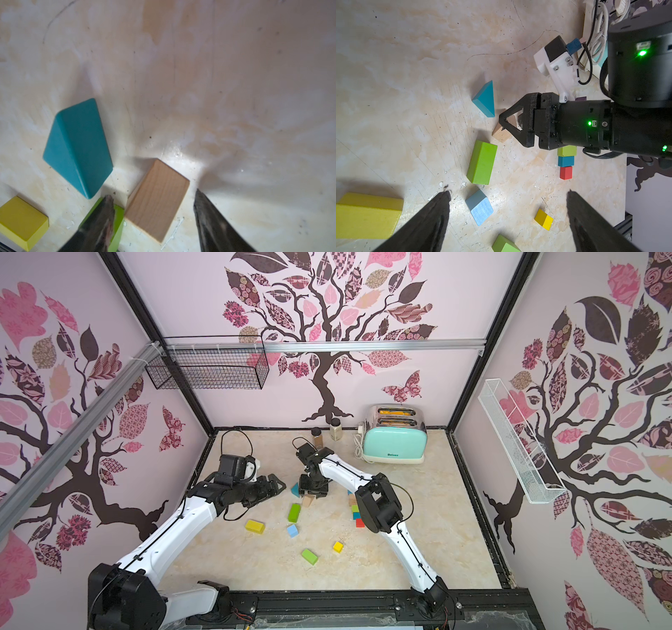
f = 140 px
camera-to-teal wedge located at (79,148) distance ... 7.9 cm
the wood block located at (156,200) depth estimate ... 8.5 cm
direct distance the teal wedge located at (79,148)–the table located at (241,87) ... 9.3 cm
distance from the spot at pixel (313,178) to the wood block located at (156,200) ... 8.4 cm
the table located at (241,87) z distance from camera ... 7.3 cm
